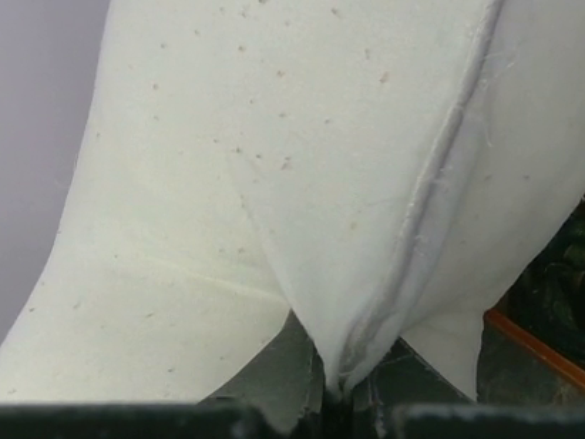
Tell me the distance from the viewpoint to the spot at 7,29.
41.5 cm.

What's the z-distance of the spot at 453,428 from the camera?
3.2 cm.

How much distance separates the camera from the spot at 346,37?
10.3 cm.

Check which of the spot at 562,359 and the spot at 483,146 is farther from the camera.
The spot at 562,359.

